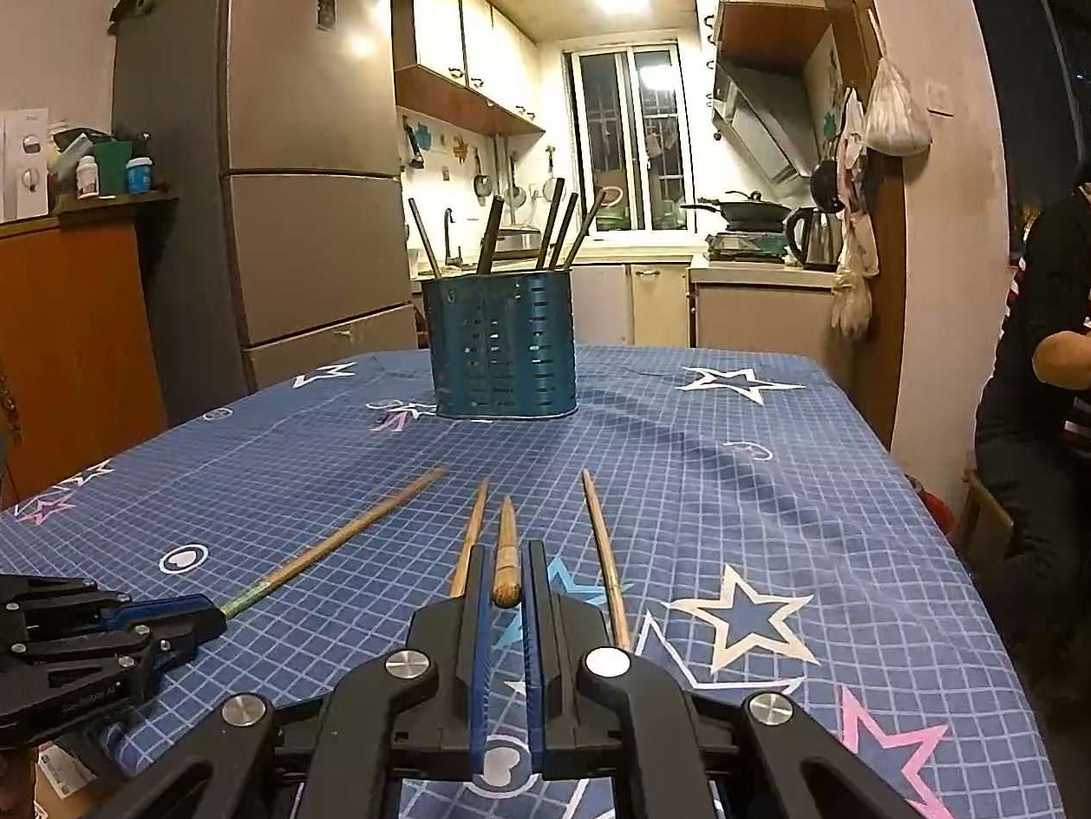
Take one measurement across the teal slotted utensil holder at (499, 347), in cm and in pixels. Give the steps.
Physical span: about 14.2 cm
Edge pixels: (430, 351), (574, 343)
Span in pixels = sqrt((574 - 430)^2 + (351 - 343)^2) = 144 px
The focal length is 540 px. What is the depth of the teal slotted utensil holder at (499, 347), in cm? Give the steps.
Depth = focal length * physical span / span in pixels = 540 * 14.2 / 144 = 53.2 cm
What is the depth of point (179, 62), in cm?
83.2
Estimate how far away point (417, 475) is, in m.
0.403
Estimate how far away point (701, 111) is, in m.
2.852
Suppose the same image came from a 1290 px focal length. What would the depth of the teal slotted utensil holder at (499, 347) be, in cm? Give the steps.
Depth = focal length * physical span / span in pixels = 1290 * 14.2 / 144 = 127.2 cm
